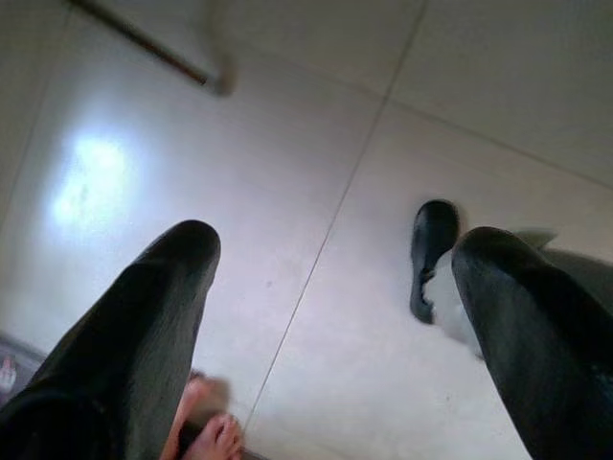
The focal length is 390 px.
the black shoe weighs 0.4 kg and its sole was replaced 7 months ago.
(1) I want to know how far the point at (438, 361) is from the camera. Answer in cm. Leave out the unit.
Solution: 63.0
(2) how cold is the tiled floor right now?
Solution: can't tell from the photo
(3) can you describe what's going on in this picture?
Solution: it's a blurry view looking down at a pale, shiny tiled floor, with two dark gripper fingers in the foreground. there's a black shoe on the right and bare feet near the bottom left. a thin dark rod pokes in at the top left, and a bright light is reflecting off the floor.
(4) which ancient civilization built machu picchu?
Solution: the inca
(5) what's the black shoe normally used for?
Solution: protecting a foot while walking
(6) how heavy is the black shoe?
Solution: 0.4 kg
